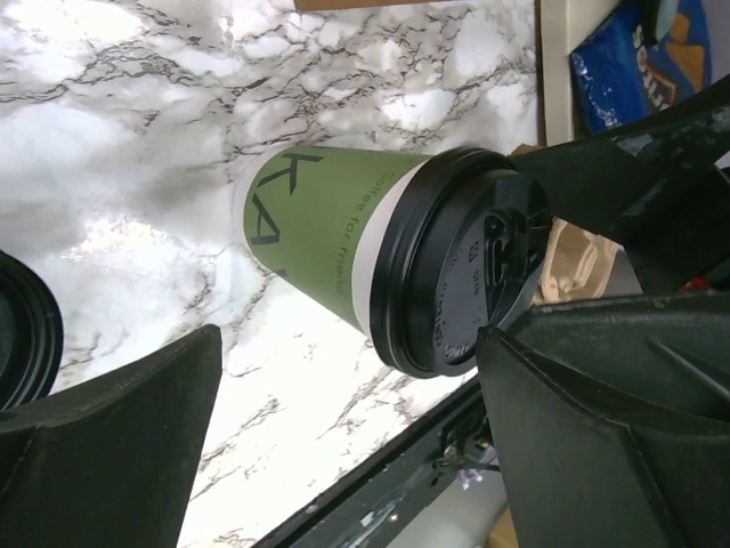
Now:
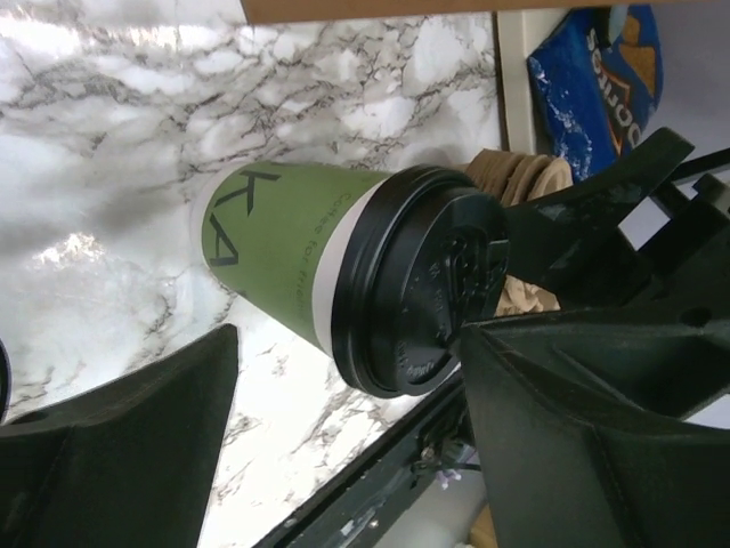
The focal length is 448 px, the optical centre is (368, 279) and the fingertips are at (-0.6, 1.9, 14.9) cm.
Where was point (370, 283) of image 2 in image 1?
[409, 261]
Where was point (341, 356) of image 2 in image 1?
[379, 335]
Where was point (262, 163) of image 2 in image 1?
[304, 147]
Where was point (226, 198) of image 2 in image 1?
[269, 178]
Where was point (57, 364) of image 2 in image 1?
[103, 332]
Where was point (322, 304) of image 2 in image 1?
[361, 281]
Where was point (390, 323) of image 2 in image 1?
[429, 303]
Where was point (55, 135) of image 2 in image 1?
[113, 111]
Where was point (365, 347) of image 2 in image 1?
[403, 327]
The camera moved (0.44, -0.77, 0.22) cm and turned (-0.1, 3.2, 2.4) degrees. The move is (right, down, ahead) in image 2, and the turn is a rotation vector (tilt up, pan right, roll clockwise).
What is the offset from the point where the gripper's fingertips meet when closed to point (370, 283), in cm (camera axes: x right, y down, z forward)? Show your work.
In image 1: (409, 261)
Lens distortion: small
Without the rotation = (409, 261) rotated by (0.1, -3.2, -2.4) degrees = (383, 259)
Parallax in y = 259 - 283 = -24 px
Pixels from centre = 259 - 279 = -20 px
Depth = (focal length × move down - pixels from centre × move ahead) / parallax = (448 × (-0.77) - (-20) × 0.22) / (-24) = (-344.96 - (-4.4)) / (-24) = -340.56 / (-24) = 14.2 cm
Right of the camera = (x - centre x) × depth / focal length = (370 - 368) × 14.2 / 448 = 0.1 cm
Down from the camera = (y - centre y) × depth / focal length = (283 - 279) × 14.2 / 448 = 0.1 cm
From the fingertips = (right, down, depth) - fingertips = (0.1, 0.1, 14.2) - (-0.6, 1.9, 14.9) = (0.7, -1.8, -0.7) cm
Between the fingers? maybe
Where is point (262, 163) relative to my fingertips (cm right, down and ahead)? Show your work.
In image 1: (304, 147)
Lens distortion: small
Without the rotation = (304, 147) rotated by (0.1, -3.2, -2.4) degrees = (273, 148)
Parallax in y = 148 - 163 = -15 px
Pixels from centre = 148 - 279 = -131 px
Depth = (focal length × move down - pixels from centre × move ahead) / parallax = (448 × (-0.77) - (-131) × 0.22) / (-15) = (-344.96 - (-28.82)) / (-15) = -316.14 / (-15) = 21.1 cm
Right of the camera = (x - centre x) × depth / focal length = (262 - 368) × 21.1 / 448 = -5.0 cm
Down from the camera = (y - centre y) × depth / focal length = (163 - 279) × 21.1 / 448 = -5.5 cm
From the fingertips = (right, down, depth) - fingertips = (-5.0, -5.5, 21.1) - (-0.6, 1.9, 14.9) = (-4.4, -7.4, 6.2) cm
Between the fingers? no
